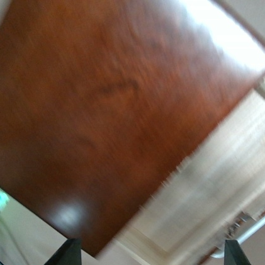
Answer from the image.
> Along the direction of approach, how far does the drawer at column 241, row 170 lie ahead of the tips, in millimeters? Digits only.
208
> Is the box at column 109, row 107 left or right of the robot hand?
left
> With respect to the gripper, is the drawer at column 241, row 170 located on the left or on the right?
right
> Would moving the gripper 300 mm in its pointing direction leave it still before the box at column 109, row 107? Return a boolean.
false
